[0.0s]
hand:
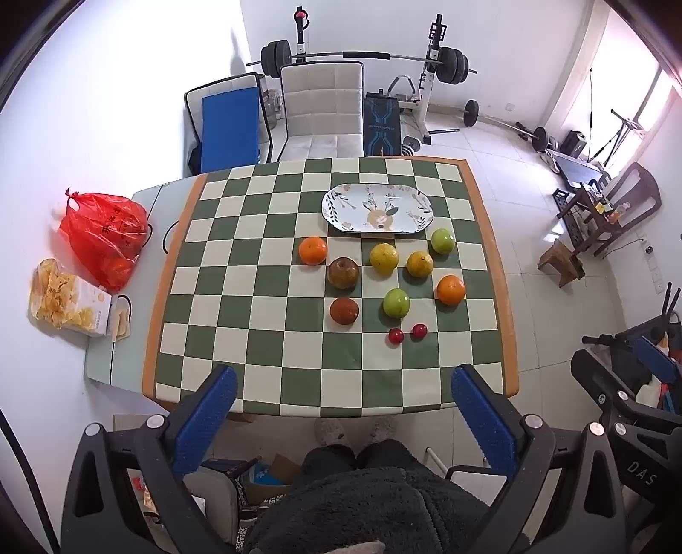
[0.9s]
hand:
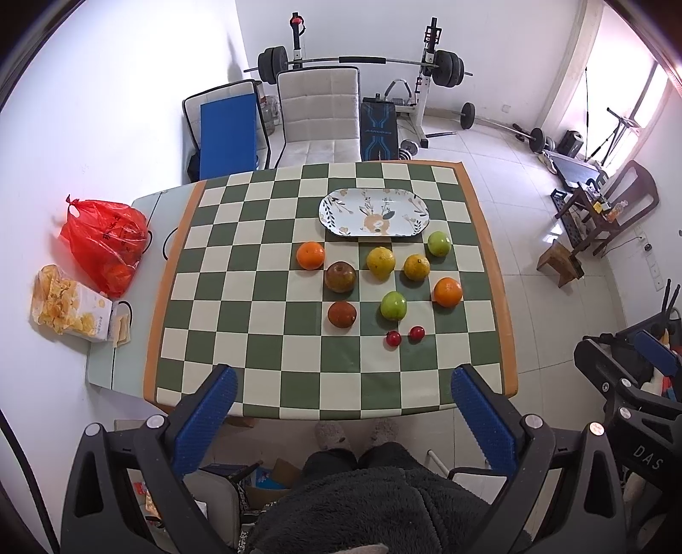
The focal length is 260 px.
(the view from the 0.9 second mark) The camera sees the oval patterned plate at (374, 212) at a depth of 25 inches.
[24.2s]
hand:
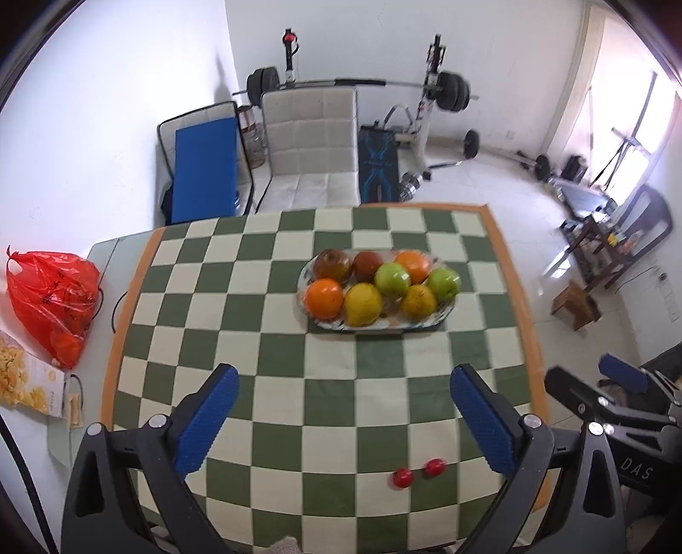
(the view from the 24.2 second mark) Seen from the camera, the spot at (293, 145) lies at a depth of 39 inches.
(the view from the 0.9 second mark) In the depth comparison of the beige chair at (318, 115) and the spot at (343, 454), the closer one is the spot at (343, 454).
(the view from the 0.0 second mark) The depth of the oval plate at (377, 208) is 25 inches.
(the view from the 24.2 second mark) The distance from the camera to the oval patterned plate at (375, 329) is 16 inches.
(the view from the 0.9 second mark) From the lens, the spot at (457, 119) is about 80 inches away.
